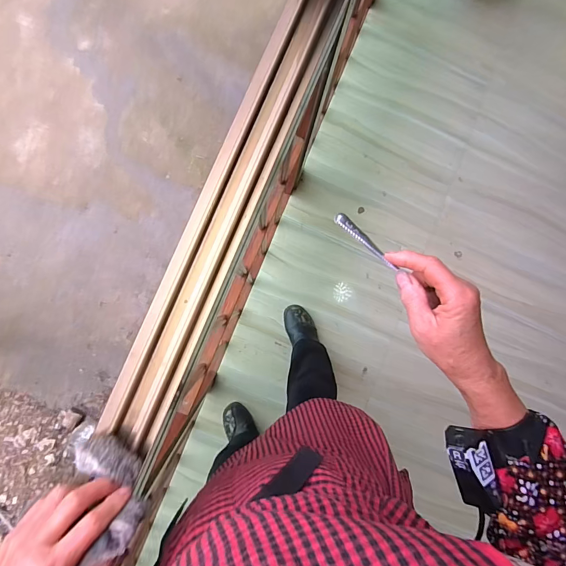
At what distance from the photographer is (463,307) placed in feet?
1.021

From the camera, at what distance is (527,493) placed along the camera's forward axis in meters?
0.296

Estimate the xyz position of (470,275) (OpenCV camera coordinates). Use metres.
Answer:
(0.761, -0.032, 1.454)

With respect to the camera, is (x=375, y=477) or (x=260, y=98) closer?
(x=260, y=98)

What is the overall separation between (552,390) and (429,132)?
1.125m

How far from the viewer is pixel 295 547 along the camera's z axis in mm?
249

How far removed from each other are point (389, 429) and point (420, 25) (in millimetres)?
1536

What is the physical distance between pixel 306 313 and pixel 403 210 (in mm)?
530

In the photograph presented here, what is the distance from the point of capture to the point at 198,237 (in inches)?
17.14

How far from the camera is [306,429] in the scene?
0.674 m

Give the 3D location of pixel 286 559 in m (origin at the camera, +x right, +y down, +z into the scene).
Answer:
(0.003, 0.175, 0.238)

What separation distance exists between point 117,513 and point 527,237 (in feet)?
5.330

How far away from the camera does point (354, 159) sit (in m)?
1.372

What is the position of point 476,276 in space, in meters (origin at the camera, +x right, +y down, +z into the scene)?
(0.788, -0.027, 1.456)

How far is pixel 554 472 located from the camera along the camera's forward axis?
29.8cm

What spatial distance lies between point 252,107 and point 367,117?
1.050 metres

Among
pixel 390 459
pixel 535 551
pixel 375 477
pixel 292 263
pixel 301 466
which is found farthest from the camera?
pixel 292 263

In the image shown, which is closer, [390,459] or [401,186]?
[390,459]

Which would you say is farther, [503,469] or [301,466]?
[301,466]

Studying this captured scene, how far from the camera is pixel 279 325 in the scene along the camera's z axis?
4.270ft

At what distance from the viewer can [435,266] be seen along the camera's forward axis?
0.325m

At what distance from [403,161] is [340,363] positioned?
2.567 ft

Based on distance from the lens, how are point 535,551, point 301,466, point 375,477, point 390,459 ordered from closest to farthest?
point 535,551 < point 301,466 < point 375,477 < point 390,459
